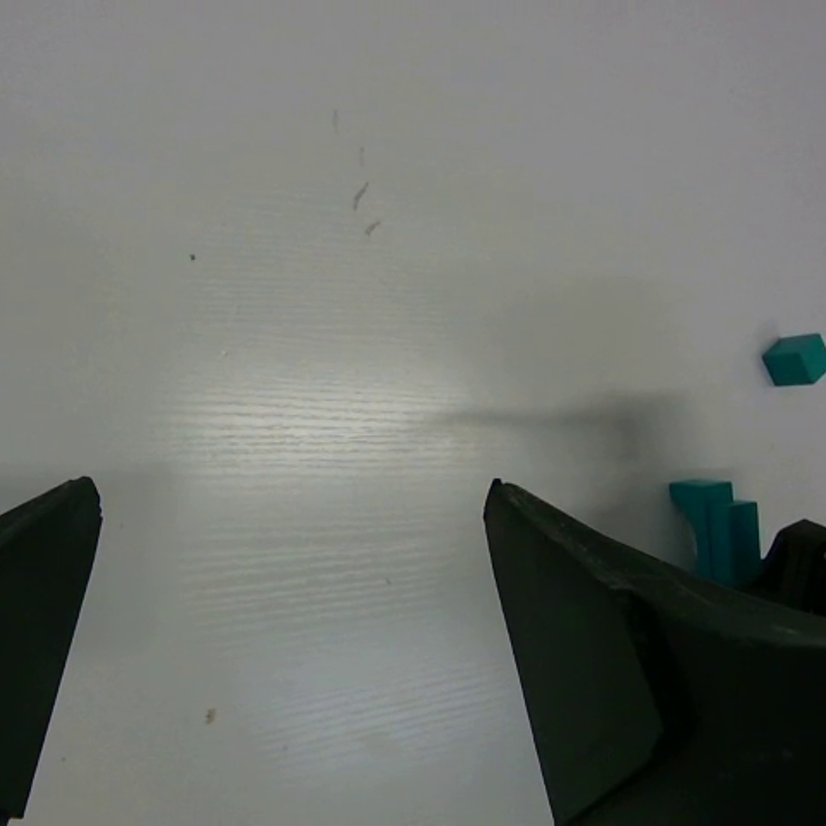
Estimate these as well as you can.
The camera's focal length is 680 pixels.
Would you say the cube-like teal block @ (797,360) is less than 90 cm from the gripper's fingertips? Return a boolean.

true

